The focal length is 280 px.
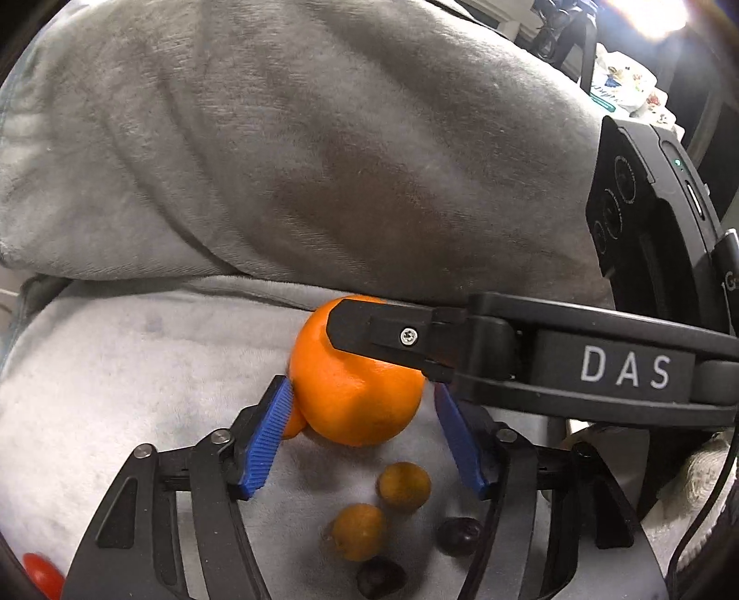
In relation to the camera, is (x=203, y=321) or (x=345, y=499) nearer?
(x=345, y=499)

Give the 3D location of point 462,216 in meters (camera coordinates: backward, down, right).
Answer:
(-0.138, -0.047, 0.052)

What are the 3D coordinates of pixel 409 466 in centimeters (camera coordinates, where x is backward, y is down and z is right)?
(-12.3, 7.9, 2.2)

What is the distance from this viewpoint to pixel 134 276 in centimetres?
13.4

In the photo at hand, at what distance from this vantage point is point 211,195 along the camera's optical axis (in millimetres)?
123

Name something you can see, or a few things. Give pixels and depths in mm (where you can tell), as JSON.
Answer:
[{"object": "large orange", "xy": [356, 397], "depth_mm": 106}, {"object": "grey plush blanket", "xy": [116, 393]}, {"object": "red fruit", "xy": [42, 575]}]

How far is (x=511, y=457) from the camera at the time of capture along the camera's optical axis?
0.209 ft

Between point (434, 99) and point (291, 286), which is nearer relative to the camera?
point (434, 99)

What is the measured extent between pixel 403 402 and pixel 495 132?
127 millimetres

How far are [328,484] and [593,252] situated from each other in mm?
240

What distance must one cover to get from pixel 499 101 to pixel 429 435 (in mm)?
179

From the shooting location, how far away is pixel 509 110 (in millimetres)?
93

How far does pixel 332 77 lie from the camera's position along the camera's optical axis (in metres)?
0.083

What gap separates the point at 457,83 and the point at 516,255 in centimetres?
11.5

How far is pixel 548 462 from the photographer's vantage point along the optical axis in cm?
6.3

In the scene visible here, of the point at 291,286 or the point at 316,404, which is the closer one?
the point at 316,404

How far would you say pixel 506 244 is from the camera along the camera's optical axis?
15.5cm

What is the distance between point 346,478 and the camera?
125 mm
